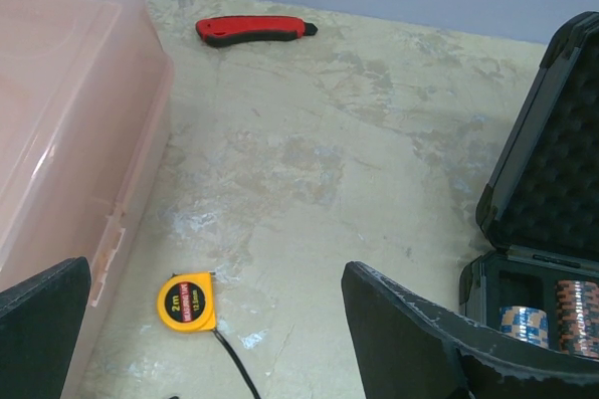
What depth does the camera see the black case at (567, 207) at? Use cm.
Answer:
40.8cm
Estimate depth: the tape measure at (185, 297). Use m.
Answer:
0.424m
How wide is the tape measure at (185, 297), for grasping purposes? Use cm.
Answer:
5.5cm
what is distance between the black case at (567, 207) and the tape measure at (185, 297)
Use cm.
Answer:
37.6cm
